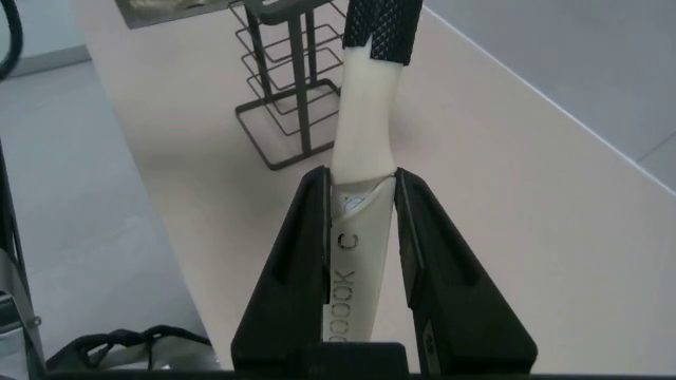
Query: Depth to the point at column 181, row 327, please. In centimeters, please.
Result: 107.9
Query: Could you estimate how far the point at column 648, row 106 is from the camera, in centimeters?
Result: 46.4
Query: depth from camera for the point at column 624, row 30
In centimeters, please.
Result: 45.6
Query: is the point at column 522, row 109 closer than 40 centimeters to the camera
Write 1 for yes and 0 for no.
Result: 0
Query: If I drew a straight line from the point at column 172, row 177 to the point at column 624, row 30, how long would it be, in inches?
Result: 24.7
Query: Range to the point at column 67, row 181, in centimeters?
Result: 139.4
